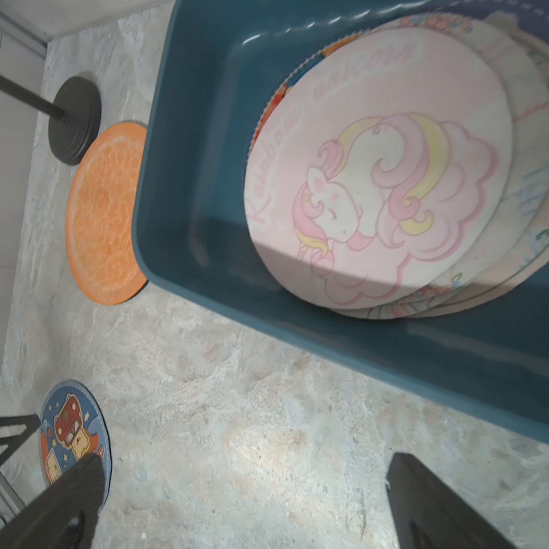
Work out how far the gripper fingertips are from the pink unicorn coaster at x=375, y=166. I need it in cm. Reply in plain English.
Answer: From the end effector fingertips to the pink unicorn coaster at x=375, y=166 it is 20 centimeters.
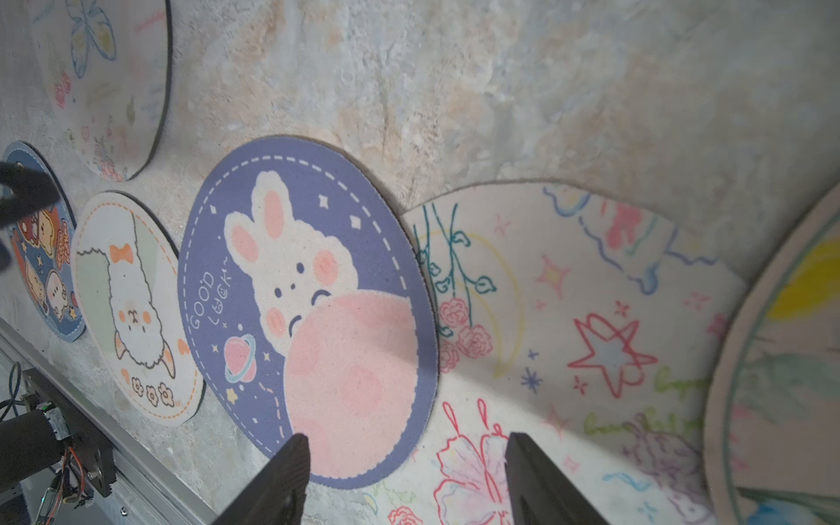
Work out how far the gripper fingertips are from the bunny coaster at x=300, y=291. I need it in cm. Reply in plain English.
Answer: From the end effector fingertips to the bunny coaster at x=300, y=291 it is 9 centimeters.
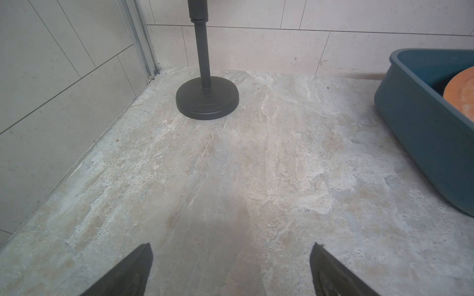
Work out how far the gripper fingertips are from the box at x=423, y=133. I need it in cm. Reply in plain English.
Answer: From the end effector fingertips to the box at x=423, y=133 it is 24 centimeters.
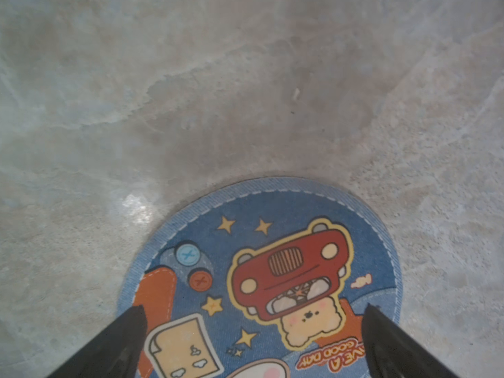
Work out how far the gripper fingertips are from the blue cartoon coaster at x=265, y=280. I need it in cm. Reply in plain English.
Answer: From the end effector fingertips to the blue cartoon coaster at x=265, y=280 it is 4 centimeters.
